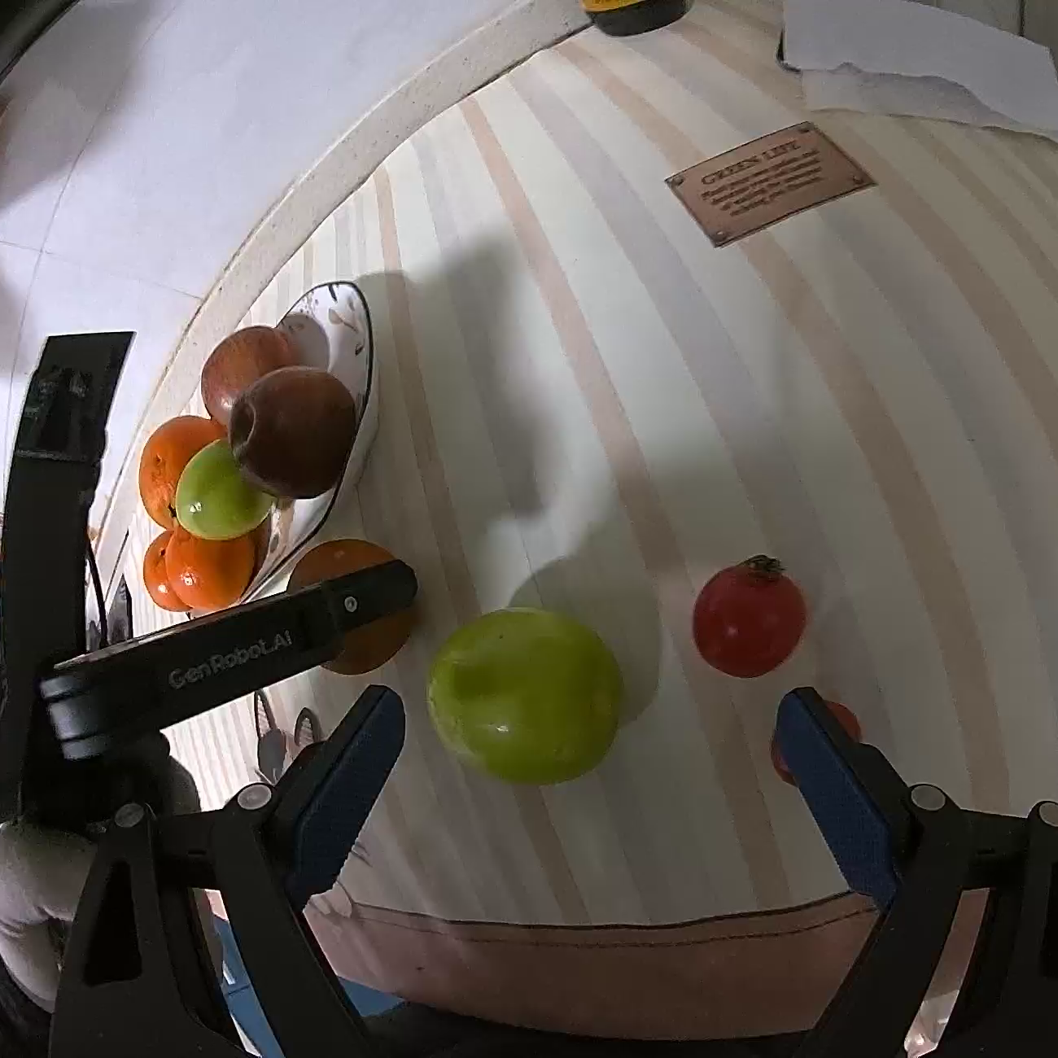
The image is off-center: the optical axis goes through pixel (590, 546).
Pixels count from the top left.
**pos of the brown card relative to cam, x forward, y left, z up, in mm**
(147, -72, 147)

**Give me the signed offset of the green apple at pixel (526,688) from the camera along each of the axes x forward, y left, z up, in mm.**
(127, 16, -35)

